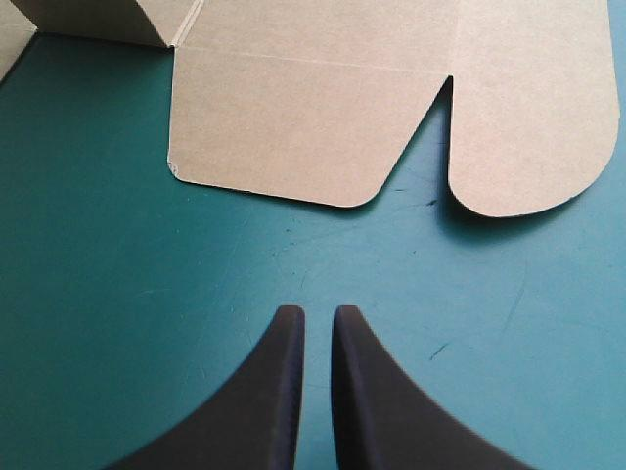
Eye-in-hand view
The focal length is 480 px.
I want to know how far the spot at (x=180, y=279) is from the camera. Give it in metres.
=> 0.243
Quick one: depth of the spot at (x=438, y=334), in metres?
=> 0.220
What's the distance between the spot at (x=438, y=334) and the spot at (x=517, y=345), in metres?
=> 0.033
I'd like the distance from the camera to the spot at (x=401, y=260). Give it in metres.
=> 0.236
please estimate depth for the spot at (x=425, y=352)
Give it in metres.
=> 0.215
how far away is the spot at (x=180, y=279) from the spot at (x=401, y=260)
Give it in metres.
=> 0.111
